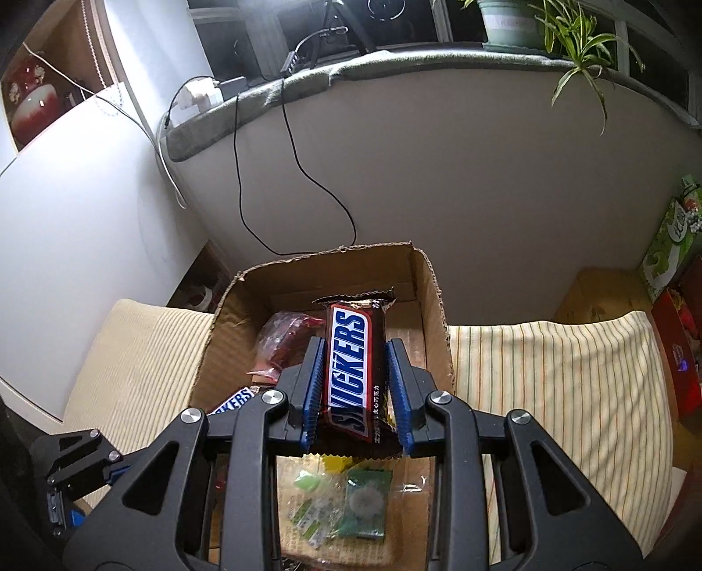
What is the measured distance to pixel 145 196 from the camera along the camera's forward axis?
0.46m

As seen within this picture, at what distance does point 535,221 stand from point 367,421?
0.49 metres

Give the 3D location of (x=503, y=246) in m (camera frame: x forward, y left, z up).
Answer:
(0.477, -0.299, 0.061)

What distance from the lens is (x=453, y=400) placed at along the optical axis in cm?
7.4

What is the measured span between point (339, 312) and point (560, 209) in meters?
0.49

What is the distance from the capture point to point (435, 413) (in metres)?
0.07

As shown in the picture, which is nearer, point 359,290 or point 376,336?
point 376,336

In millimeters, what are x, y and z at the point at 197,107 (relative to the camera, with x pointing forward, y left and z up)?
(418, 329, 357)

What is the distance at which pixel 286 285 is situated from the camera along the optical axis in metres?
0.24

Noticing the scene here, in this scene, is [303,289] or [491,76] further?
[491,76]

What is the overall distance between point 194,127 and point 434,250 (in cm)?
55.2

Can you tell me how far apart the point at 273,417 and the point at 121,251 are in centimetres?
58.9

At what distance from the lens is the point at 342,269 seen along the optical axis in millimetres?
218

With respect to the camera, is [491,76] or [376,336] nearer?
[376,336]

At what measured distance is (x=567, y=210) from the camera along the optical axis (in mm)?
376

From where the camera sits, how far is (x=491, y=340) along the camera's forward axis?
19.0 centimetres

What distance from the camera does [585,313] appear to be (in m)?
0.42
